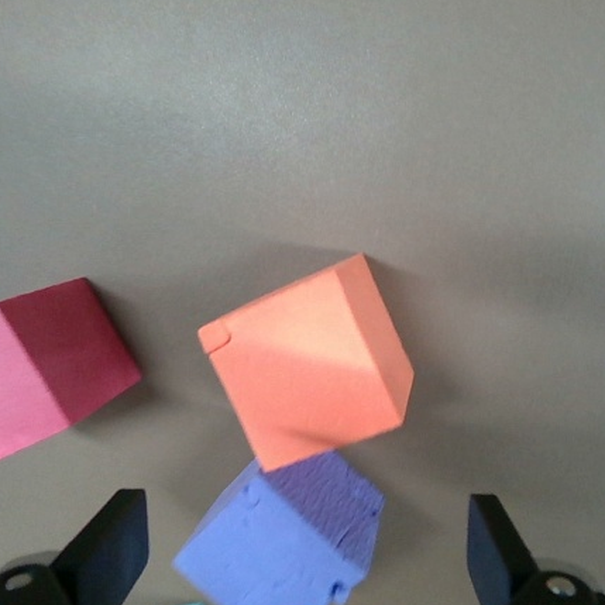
(1) If the image is read out row by row starting from the top, is the purple block near 284,545 reached before the orange block near 312,364?
Solution: no
(2) Seen from the camera, in which direction would pushing the purple block near 284,545 sideways never bring it nearer to the pink block near 38,358: left or right?
Solution: right
(3) Suppose the purple block near 284,545 is moved to where the pink block near 38,358 now sits. Which way does it go in the image, left or right?
Solution: left
